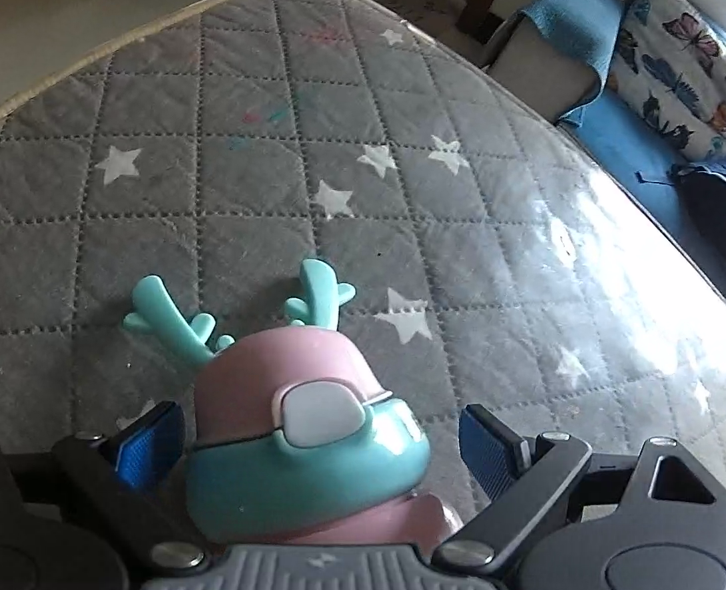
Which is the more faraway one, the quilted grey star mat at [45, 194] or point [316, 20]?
point [316, 20]
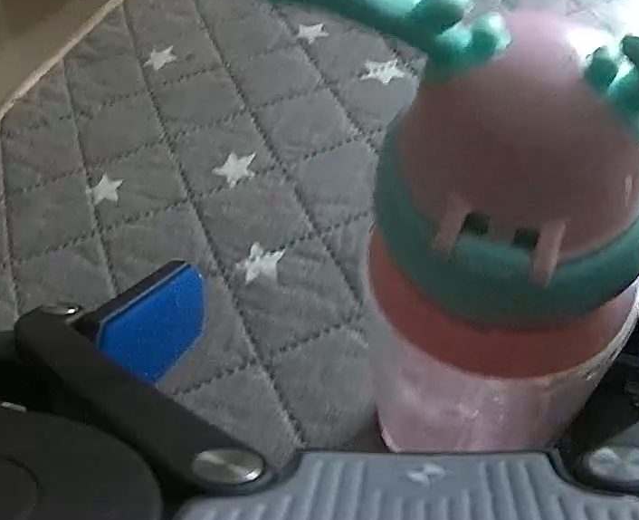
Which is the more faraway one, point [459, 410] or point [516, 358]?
point [459, 410]
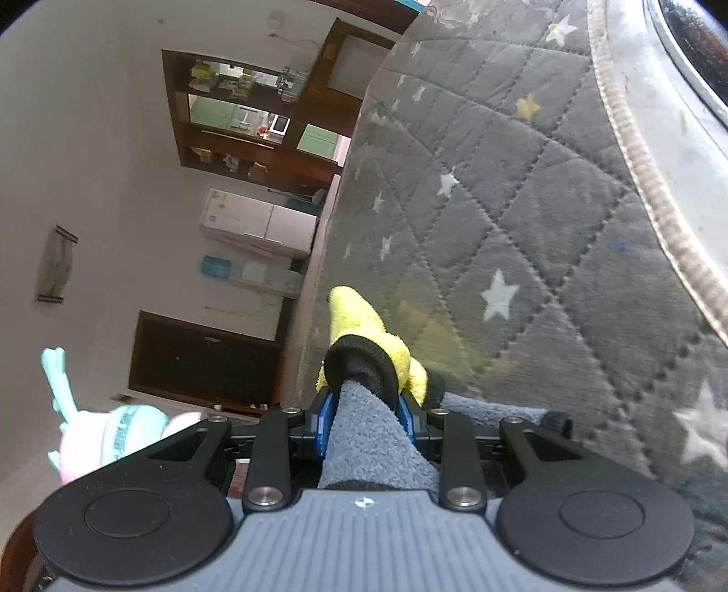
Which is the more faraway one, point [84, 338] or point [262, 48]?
point [84, 338]
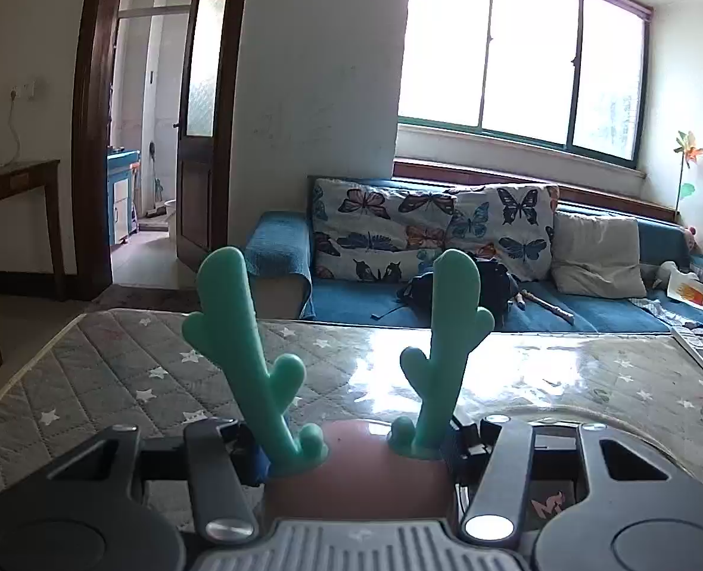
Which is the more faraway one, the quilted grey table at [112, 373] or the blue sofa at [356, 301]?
blue sofa
